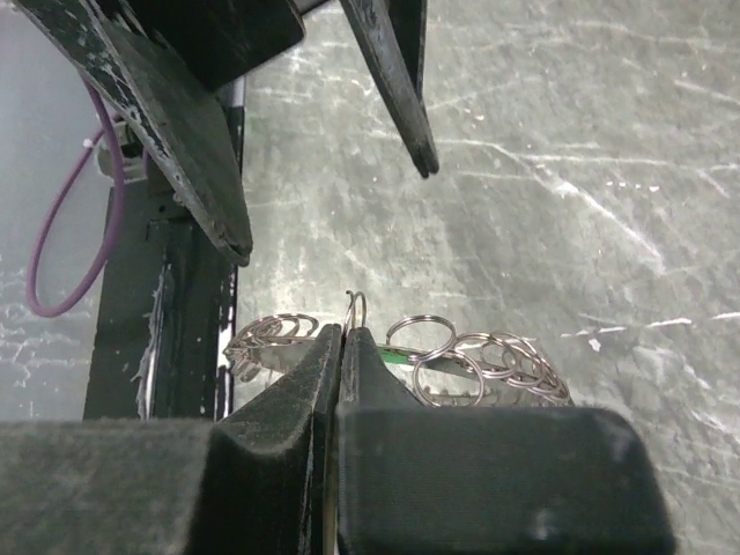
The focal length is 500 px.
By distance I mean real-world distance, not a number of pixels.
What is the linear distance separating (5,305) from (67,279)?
0.203 ft

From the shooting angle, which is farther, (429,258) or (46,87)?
(46,87)

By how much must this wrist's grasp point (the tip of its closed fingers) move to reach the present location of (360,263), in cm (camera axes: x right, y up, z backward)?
(-0.1, 2.9, -23.9)

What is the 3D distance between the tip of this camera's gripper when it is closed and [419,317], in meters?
0.213

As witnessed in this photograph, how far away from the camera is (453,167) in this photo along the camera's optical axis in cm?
40.6

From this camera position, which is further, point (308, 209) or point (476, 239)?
point (308, 209)

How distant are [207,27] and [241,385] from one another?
0.268 meters

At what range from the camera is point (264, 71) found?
489 mm

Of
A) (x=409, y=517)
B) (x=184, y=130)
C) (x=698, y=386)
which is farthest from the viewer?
(x=698, y=386)

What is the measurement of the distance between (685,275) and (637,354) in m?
0.066

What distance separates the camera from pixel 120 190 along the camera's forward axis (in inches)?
17.84

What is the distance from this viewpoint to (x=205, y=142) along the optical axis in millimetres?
140

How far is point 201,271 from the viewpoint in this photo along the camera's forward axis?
41.1cm

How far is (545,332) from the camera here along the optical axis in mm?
341

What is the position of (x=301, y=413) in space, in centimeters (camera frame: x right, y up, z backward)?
(-1.1, -2.2, -8.3)

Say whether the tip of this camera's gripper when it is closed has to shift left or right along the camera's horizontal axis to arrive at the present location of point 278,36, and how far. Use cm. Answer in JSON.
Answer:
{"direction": "left", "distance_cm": 2.4}

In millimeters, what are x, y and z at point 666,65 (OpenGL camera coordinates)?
(241, 172, -404)

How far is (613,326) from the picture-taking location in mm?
334

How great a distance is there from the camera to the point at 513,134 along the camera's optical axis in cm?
40.6

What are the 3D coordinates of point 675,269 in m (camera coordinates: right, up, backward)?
(0.208, 0.005, -0.340)

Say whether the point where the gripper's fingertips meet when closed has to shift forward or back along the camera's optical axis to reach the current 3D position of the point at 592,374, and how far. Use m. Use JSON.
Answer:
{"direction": "forward", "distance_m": 0.176}

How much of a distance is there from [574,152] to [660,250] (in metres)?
0.099

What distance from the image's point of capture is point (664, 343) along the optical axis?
324 millimetres

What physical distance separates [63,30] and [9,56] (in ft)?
1.996

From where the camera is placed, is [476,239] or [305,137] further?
[305,137]

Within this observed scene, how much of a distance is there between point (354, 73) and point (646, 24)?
25.5 centimetres

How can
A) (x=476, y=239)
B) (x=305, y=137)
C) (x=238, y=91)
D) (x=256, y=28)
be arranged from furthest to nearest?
(x=238, y=91) → (x=305, y=137) → (x=476, y=239) → (x=256, y=28)
